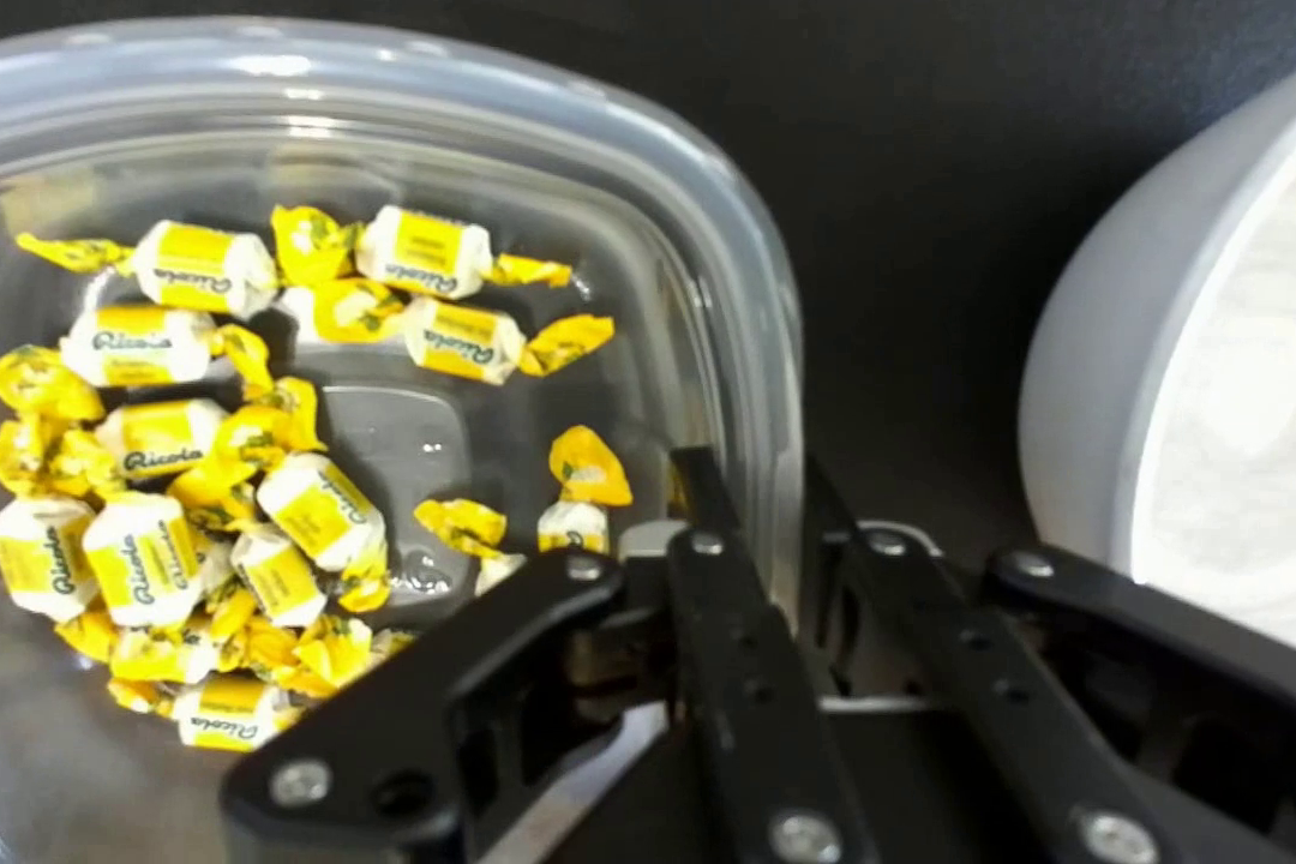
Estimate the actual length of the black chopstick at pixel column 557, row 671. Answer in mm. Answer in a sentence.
I can't find the black chopstick in this picture.
